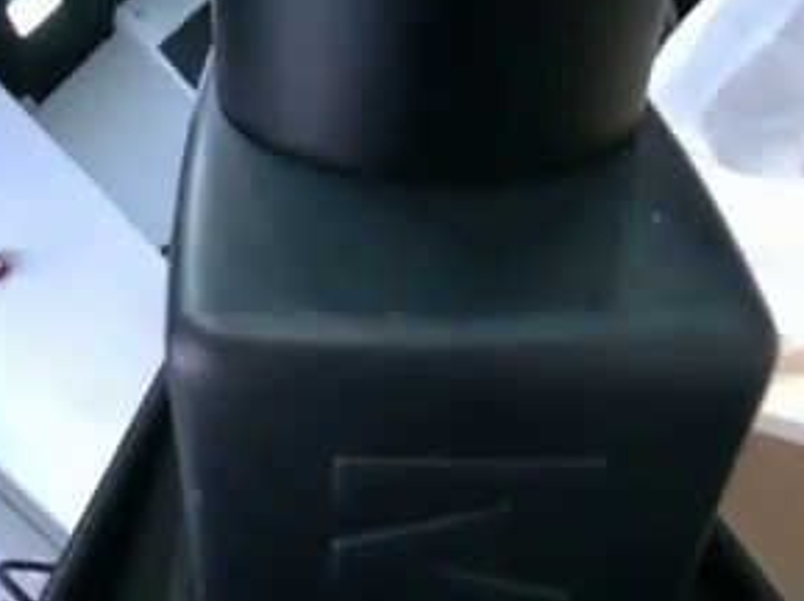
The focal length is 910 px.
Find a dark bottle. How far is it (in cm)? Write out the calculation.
Position in the image: (474, 332)
Edge pixels: (171, 340), (774, 340)
Size in the image = 774 - 171 = 603 px
True size ≈ 3.6 cm
Distance from the camera = focal length · true size / size in the image = 910 · 3.6 / 603 = 5.4 cm
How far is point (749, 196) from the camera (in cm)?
48.1
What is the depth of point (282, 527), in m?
0.061
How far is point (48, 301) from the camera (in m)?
3.347
